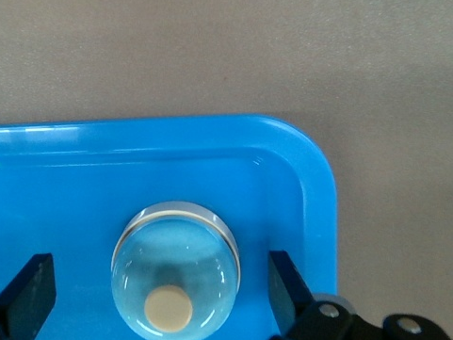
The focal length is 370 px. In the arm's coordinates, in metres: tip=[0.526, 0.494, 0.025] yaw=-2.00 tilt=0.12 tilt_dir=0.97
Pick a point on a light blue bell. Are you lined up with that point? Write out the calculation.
Light blue bell: pixel (176, 272)
Where the gripper would land: (161, 258)
Error right in the image ≈ 0.008 m
Error up in the image ≈ -0.001 m
Image right, in the arm's axes = (cos(yaw), sin(yaw)) = (cos(-2.00), sin(-2.00)) = (-0.416, -0.909)
Image up, in the arm's axes = (-sin(yaw), cos(yaw)) = (0.909, -0.416)
Move = error right · image right + error up · image up = 0.008 · (-0.416, -0.909) + (-0.001) · (0.909, -0.416) = (-0.004, -0.007) m
Goal = tip + move = (0.526, 0.494) + (-0.004, -0.007) = (0.522, 0.487) m
Distance to move = √((-0.004)² + (-0.007)²) = 0.008 m
Lined up (within 0.02 m)? 0.008 < 0.02, so yes
